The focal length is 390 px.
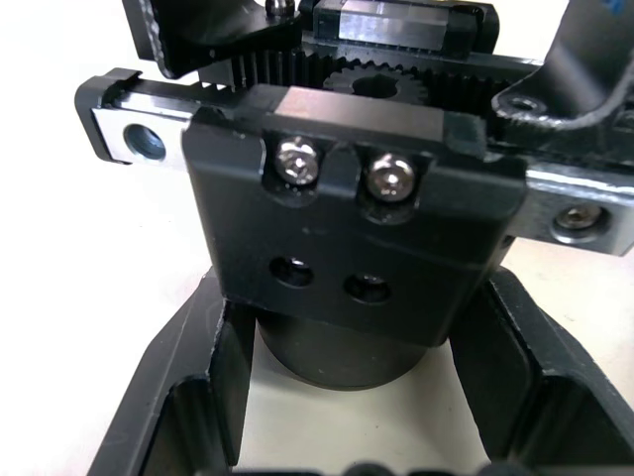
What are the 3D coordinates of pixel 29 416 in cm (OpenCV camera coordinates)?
(-6.0, 3.9, 8.1)

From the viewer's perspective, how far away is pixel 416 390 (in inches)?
3.53

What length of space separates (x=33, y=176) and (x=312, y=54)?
0.118 meters

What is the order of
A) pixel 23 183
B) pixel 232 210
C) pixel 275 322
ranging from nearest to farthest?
pixel 232 210, pixel 275 322, pixel 23 183

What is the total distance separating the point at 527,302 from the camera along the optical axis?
0.213 ft

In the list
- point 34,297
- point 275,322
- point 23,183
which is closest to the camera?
point 275,322

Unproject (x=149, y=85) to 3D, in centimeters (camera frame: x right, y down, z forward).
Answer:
(-2.6, -2.3, 6.1)

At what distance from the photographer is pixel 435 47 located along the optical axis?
6.4 cm

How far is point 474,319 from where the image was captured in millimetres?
71

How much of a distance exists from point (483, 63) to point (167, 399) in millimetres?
70

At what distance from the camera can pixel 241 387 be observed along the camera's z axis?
7.2 cm

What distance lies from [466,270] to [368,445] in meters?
0.052

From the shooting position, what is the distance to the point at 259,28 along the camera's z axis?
2.47 inches

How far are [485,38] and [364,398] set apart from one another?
7.5 cm

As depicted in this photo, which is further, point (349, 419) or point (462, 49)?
point (349, 419)

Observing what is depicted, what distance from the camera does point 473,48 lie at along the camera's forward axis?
0.212 ft

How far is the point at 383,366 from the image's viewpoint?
0.078 metres

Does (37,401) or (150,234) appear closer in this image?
(37,401)

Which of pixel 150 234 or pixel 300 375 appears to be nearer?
pixel 300 375

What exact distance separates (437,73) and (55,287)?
0.105m

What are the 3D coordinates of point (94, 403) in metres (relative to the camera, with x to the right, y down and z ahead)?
(-0.048, 0.037, 0.083)

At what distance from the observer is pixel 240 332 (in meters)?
0.071
